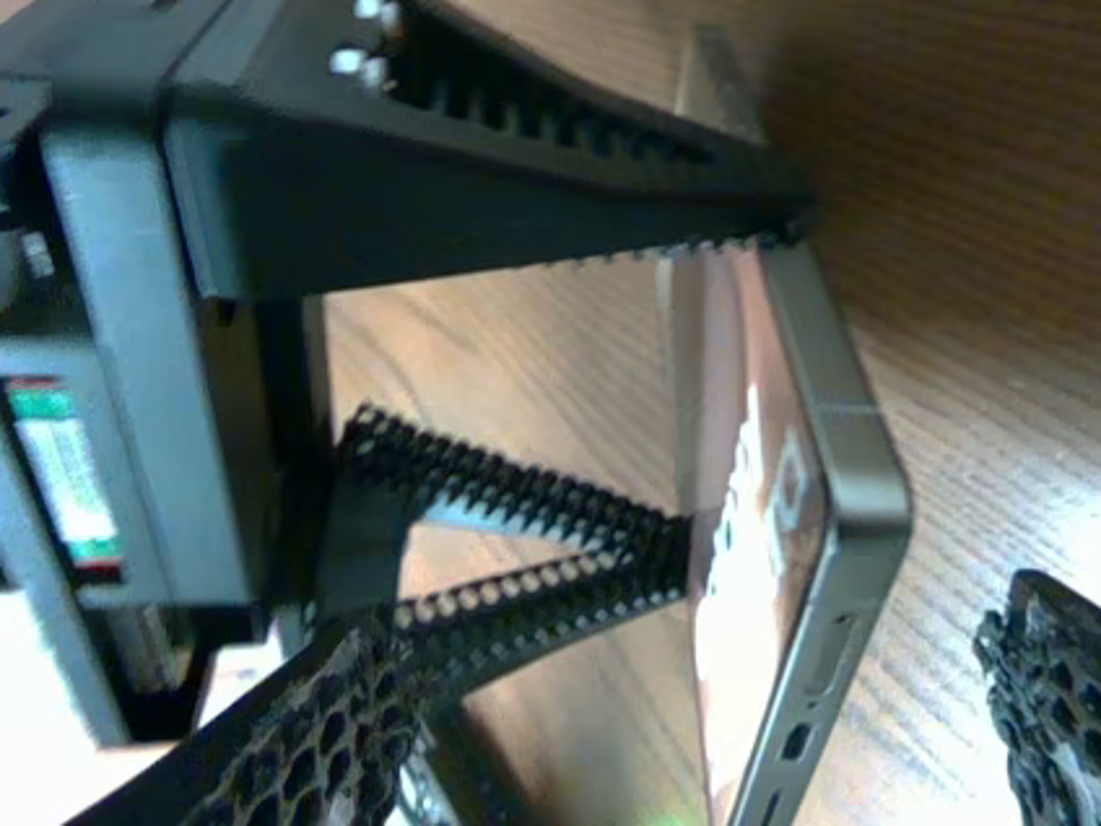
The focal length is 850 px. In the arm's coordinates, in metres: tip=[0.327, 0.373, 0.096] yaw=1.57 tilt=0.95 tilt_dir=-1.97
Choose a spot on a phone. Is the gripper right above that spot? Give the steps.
Phone: at (793, 492)
Spot straight below the gripper: (760, 630)
Offset right in the image ~ 0.010 m
Offset up in the image ~ 0.021 m
Image right, in the arm's axes = (cos(yaw), sin(yaw)) = (cos(1.57), sin(1.57)) = (0.001, 1.000)
Image up, in the arm's axes = (-sin(yaw), cos(yaw)) = (-1.000, 0.001)
Move = offset right * image right + offset up * image up = 0.010 * (0.001, 1.000) + 0.021 * (-1.000, 0.001) = (-0.021, 0.010) m
New position = tip + move = (0.327, 0.373) + (-0.021, 0.010) = (0.306, 0.383) m
Length of the move = sqrt((-0.021)**2 + 0.010**2) = 0.023 m
Lined up (within 0.02 m)? 0.023 >= 0.02, so no
